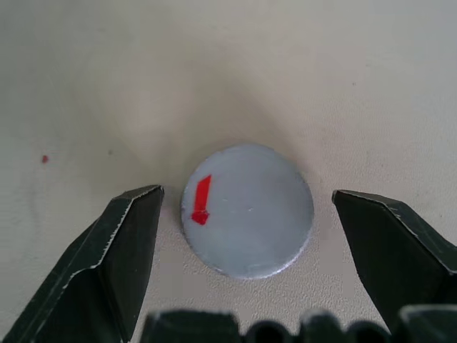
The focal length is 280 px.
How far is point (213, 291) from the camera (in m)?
0.099
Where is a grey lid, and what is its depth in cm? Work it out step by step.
Position in the image: (254, 228)
Endpoints: (247, 144), (247, 278)
Apparent size = 278 - 144 = 134 px
Actual size ≈ 4.8 cm
Depth = focal length · actual size / apparent size = 280 · 4.8 / 134 = 10.0 cm
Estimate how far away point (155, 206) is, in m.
0.089
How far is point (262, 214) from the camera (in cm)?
10.1
